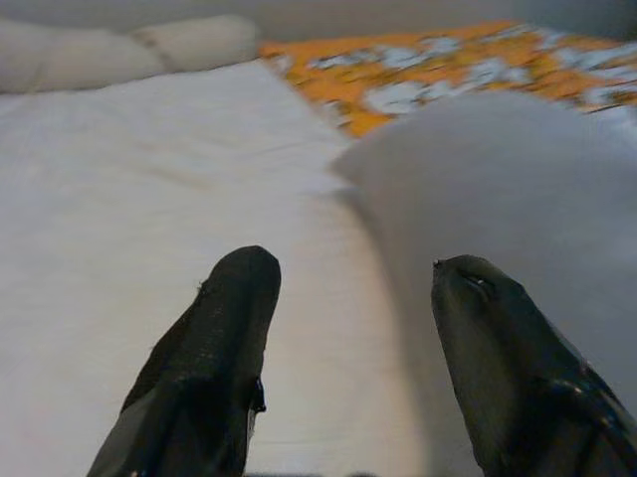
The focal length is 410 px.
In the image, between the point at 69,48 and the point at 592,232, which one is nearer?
the point at 592,232

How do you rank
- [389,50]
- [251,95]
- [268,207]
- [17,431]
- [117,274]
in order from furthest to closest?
[389,50] > [251,95] > [268,207] > [117,274] > [17,431]

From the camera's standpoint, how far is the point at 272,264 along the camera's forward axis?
10.1cm

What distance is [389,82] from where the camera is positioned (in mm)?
834

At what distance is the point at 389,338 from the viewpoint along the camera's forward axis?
1.109 feet

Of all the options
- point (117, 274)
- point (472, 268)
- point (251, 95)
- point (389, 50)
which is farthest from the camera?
point (389, 50)

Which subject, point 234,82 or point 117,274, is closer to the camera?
point 117,274

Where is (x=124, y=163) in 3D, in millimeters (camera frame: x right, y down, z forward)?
(-303, -117, 619)

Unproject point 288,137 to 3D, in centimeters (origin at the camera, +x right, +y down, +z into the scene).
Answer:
(-5.7, -16.8, 66.9)

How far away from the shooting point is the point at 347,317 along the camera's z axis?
35.8 cm

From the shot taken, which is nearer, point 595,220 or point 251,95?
point 595,220

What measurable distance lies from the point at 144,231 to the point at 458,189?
1.199ft

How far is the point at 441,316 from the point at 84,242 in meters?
0.473

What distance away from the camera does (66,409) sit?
29.9 centimetres

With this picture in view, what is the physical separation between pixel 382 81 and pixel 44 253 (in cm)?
67.9

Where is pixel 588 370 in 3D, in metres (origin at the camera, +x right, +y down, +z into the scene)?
(0.041, 0.020, 0.063)

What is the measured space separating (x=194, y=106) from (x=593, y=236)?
769 millimetres

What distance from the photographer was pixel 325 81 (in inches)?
33.93

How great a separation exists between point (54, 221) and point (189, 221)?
174 mm

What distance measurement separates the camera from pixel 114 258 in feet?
1.434

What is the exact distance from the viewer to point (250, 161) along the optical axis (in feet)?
1.983

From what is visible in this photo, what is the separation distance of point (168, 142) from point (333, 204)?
344 millimetres

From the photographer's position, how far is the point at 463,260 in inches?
3.80
